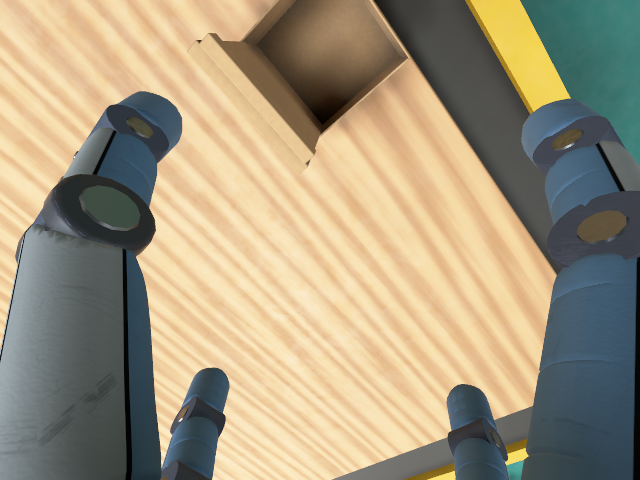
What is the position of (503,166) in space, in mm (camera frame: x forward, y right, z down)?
(612, 325, -130)

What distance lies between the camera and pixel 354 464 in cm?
106.6

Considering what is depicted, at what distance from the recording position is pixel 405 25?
1.713ft

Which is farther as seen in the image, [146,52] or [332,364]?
[332,364]

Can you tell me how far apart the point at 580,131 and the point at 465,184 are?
22.32 inches

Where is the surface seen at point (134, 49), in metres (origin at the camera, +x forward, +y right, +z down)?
(0.546, -0.293, -0.301)

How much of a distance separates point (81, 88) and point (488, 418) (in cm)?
72.4

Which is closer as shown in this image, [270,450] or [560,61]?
[270,450]

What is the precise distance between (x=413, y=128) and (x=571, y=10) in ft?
3.34

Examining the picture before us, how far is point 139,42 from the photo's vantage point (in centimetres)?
54.1

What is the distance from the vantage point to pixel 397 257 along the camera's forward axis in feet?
2.27

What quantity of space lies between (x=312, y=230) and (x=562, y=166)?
606 millimetres

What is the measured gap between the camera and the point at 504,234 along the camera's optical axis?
2.125 feet

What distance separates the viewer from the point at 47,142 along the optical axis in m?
0.64

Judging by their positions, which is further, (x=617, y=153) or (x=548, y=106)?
(x=548, y=106)

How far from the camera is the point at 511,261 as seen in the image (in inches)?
26.54

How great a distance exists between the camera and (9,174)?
2.213 ft

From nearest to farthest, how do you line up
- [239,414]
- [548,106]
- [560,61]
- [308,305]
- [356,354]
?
[548,106] → [308,305] → [356,354] → [239,414] → [560,61]

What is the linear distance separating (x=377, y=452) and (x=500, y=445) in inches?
41.35

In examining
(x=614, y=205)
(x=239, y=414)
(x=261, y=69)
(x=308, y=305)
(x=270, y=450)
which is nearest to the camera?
(x=614, y=205)

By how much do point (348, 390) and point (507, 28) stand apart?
2.716ft

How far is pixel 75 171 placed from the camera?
0.07 m

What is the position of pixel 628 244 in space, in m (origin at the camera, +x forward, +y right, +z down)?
(0.053, 0.047, 0.001)
